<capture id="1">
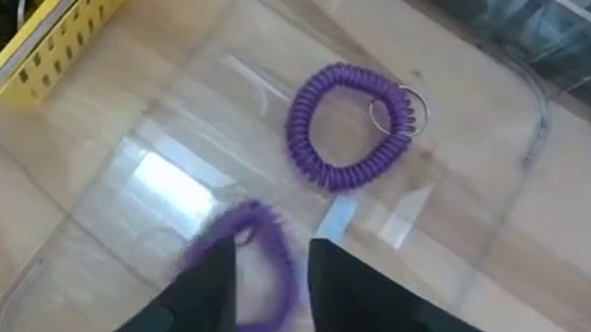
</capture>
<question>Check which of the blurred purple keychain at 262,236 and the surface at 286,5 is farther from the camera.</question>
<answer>The surface at 286,5.</answer>
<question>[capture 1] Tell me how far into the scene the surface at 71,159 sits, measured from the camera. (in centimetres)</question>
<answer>Around 18.1 cm.</answer>
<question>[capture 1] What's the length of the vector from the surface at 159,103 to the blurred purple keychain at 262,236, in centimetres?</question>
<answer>Around 6.8 cm.</answer>
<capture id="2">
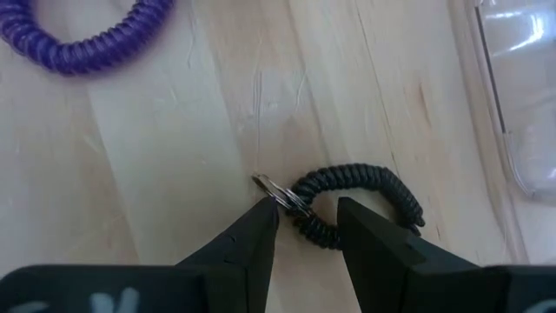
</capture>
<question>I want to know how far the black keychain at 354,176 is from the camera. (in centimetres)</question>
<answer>Around 11.0 cm.</answer>
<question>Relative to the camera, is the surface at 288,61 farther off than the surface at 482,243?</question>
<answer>No.</answer>
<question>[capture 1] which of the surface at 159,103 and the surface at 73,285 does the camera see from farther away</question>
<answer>The surface at 159,103.</answer>
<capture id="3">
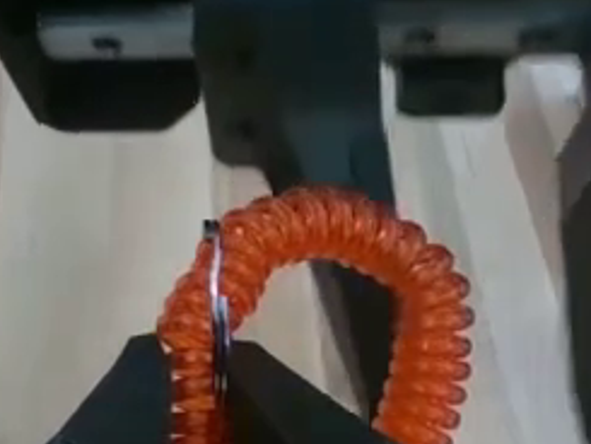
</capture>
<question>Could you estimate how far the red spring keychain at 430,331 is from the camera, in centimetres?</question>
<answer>Around 11.3 cm.</answer>
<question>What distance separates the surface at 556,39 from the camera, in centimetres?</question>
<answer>Around 15.0 cm.</answer>
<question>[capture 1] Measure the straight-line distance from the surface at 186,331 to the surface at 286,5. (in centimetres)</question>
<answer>Around 18.1 cm.</answer>
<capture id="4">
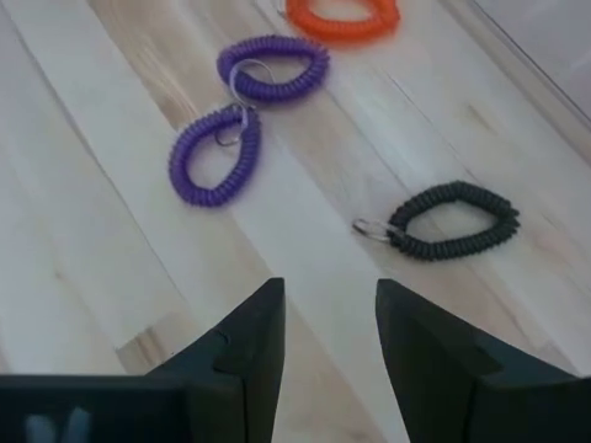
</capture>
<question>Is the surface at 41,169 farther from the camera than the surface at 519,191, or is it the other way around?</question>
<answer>The surface at 41,169.</answer>
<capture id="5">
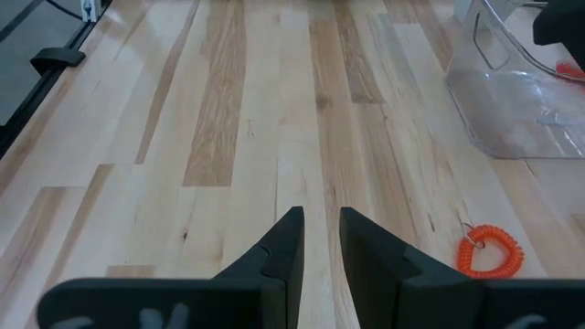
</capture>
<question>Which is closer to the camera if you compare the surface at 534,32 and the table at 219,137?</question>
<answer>The surface at 534,32.</answer>
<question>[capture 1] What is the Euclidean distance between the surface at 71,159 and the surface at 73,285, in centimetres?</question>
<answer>Around 4.9 cm.</answer>
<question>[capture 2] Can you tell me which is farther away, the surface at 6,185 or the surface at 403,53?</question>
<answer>The surface at 403,53.</answer>
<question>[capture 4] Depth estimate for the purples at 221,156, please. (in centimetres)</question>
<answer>Around 20.9 cm.</answer>
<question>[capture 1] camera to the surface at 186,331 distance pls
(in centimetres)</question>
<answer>Around 6.3 cm.</answer>
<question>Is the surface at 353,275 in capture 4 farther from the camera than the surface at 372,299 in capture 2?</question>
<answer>Yes.</answer>
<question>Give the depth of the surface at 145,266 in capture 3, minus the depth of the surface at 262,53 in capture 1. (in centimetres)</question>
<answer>8.1 cm.</answer>
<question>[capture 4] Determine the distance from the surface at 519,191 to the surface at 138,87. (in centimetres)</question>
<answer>Around 20.5 cm.</answer>
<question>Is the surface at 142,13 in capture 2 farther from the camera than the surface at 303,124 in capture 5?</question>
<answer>No.</answer>
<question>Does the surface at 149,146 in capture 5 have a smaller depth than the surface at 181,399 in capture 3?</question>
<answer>No.</answer>
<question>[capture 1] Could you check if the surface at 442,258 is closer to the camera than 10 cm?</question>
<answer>No.</answer>
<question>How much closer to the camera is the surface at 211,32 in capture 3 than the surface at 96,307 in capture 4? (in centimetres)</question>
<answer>7.4 cm.</answer>
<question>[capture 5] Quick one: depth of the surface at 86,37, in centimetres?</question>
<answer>Around 42.0 cm.</answer>
